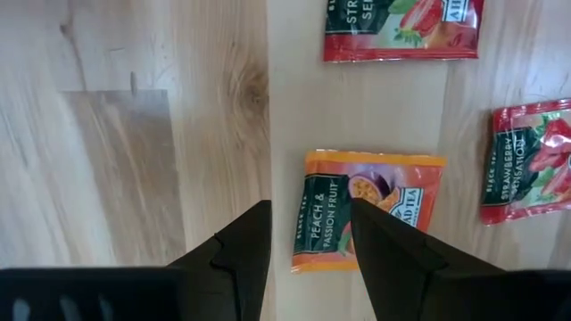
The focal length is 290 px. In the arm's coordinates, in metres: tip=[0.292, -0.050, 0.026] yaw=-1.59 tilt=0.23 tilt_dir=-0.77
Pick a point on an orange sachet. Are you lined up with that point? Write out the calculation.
Orange sachet: pixel (332, 207)
Going straight down, the gripper lands at: (297, 189)
Error right in the picture ≈ 0.017 m
Error up in the picture ≈ -0.010 m
Picture right, in the arm's axes = (cos(yaw), sin(yaw)) = (cos(-1.59), sin(-1.59)) = (-0.019, -1.000)
Picture up, in the arm's axes = (-sin(yaw), cos(yaw)) = (1.000, -0.019)
Move = error right × picture right + error up × picture up = 0.017 × (-0.019, -1.000) + (-0.010) × (1.000, -0.019) = (-0.010, -0.017) m
Goal = tip + move = (0.292, -0.050) + (-0.010, -0.017) = (0.282, -0.067) m
Length of the move = √((-0.010)² + (-0.017)²) = 0.01972 m
Lined up (within 0.02 m)? 0.01972 < 0.02, so yes
